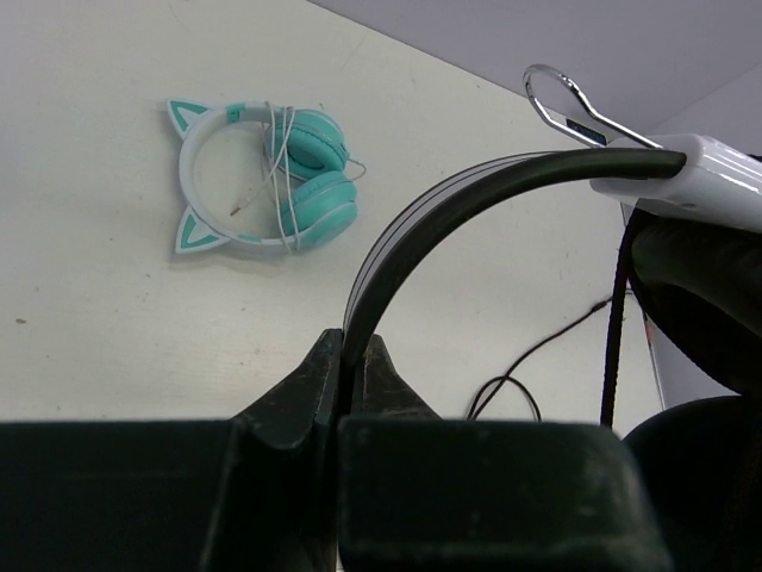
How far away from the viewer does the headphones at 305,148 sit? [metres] 0.492 metres.
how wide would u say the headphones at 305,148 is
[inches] 6.8 inches.
